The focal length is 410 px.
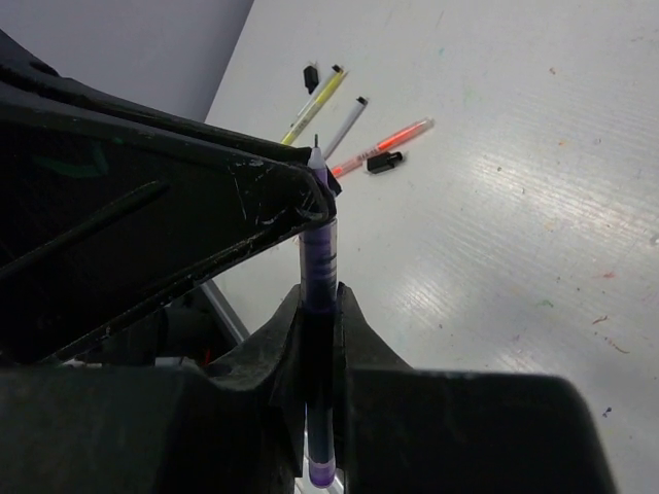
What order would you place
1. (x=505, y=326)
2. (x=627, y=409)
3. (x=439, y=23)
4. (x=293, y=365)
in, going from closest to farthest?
(x=293, y=365) < (x=627, y=409) < (x=505, y=326) < (x=439, y=23)

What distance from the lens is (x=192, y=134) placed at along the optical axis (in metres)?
0.10

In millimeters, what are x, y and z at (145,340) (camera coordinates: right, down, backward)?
(-209, 104, -438)

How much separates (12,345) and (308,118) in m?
0.41

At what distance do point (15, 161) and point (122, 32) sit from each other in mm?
613

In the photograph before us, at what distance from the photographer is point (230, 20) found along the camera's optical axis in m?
0.65

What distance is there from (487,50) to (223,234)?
31.3cm

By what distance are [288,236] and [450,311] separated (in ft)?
0.79

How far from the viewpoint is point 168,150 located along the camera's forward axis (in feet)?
0.28

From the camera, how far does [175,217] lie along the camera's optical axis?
0.09 meters

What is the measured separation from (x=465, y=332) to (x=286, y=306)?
212mm

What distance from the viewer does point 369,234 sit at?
0.38 meters

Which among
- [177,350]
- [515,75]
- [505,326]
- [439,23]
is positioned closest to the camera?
[505,326]

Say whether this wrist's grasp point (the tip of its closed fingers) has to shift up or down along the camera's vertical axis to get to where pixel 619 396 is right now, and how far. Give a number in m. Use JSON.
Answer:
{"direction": "down", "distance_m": 0.068}

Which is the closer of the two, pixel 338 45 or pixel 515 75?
pixel 515 75

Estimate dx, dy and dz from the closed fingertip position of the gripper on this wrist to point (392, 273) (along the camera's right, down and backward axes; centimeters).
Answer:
(5.3, 0.6, -20.1)

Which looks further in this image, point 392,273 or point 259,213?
point 392,273

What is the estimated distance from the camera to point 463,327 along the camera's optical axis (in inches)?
11.76

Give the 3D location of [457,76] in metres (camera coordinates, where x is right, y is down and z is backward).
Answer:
(0.101, -0.142, -0.338)

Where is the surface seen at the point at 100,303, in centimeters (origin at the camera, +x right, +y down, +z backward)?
(-5.8, 1.4, -9.8)

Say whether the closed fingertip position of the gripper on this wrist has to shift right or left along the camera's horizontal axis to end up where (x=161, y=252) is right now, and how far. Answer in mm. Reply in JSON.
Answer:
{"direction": "left", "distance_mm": 36}

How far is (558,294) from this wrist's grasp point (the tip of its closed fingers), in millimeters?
184

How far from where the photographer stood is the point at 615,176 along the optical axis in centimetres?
24.8

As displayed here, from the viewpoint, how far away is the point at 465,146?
1.058 ft

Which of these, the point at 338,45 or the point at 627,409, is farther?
the point at 338,45

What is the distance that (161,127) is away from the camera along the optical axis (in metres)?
0.10

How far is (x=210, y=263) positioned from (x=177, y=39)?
649mm
